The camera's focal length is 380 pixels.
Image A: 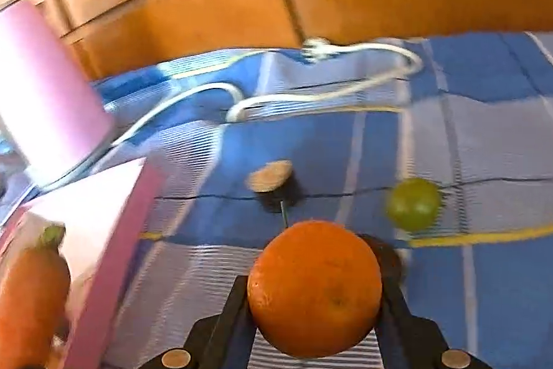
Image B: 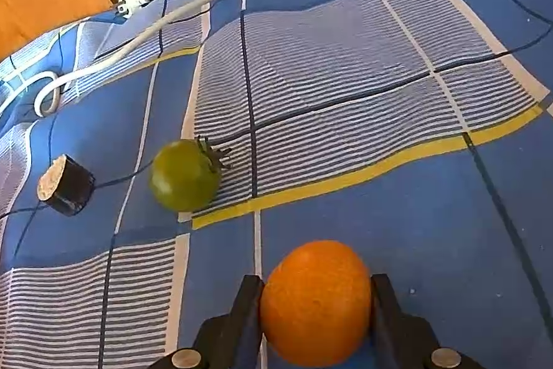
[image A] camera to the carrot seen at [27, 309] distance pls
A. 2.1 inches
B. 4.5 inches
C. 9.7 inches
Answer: B.
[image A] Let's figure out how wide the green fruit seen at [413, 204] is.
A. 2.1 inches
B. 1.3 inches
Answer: B.
